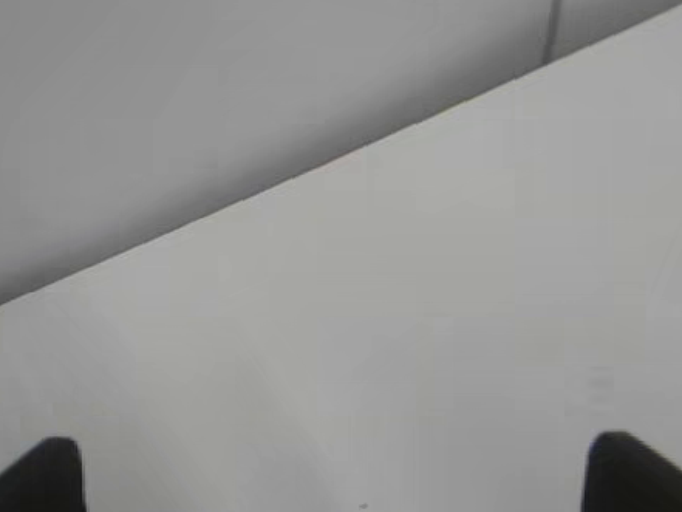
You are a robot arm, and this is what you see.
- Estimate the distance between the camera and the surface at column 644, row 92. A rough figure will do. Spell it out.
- forty-one centimetres
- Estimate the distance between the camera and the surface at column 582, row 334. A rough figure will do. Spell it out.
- thirty-two centimetres
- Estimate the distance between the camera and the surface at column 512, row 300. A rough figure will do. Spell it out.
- thirty-three centimetres
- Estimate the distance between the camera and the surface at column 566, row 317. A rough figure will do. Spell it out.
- thirty-two centimetres
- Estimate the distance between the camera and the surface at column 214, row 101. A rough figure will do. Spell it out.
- thirty-eight centimetres
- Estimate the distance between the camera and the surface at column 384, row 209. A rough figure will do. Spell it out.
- thirty-eight centimetres
